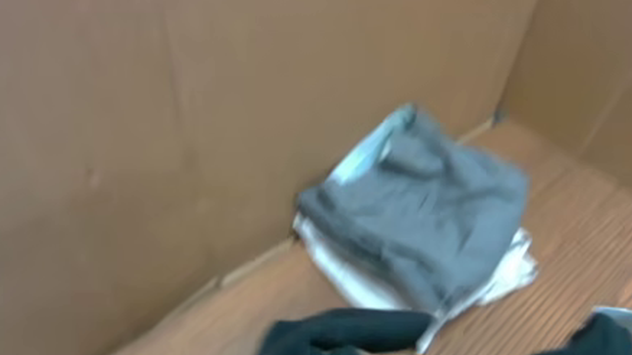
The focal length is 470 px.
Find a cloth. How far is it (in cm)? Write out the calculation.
Location: (420, 215)
Opposite edges: (360, 157), (498, 264)
Size in pixels = √((498 − 360)² + (264 − 157)²) = 175 px
Real size ≈ 25.4 cm
Distance = focal length × real size ÷ size in pixels = 470 × 25.4 ÷ 175 = 68.2 cm
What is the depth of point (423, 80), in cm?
72.2
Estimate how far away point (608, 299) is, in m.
0.694
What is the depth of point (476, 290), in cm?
64.1
